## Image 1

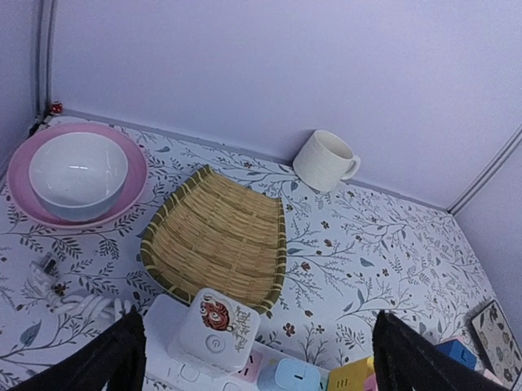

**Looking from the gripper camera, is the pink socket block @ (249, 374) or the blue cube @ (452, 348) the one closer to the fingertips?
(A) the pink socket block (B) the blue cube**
(A) the pink socket block

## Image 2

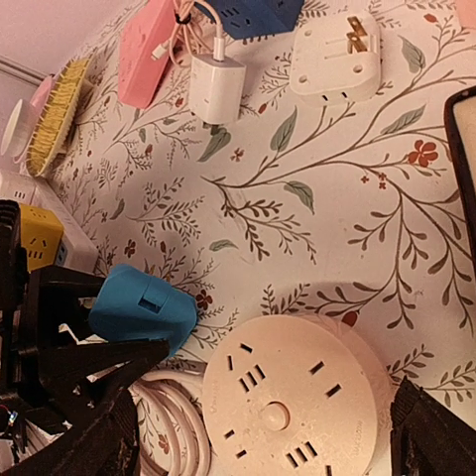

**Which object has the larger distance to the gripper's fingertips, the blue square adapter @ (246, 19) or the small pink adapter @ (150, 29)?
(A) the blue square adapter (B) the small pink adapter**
(B) the small pink adapter

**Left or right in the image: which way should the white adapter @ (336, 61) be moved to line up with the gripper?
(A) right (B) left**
(B) left

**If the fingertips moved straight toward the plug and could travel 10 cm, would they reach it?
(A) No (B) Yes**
(A) No

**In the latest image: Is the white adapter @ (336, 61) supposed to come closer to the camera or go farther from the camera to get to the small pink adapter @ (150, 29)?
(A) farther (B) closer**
(A) farther

